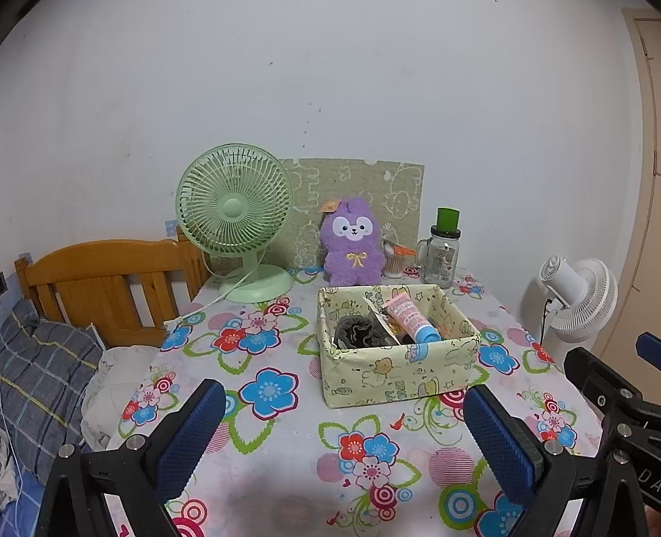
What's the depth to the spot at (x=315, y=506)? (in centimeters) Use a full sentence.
Relative to the camera, the spot at (x=315, y=506) sits at a depth of 21.0 cm.
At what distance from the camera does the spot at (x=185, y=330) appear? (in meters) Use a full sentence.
The spot at (x=185, y=330) appears at a camera distance of 0.490 m.
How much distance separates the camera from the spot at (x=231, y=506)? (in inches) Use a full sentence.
The spot at (x=231, y=506) has a depth from the camera of 7.9 in.
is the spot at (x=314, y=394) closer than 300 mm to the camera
No
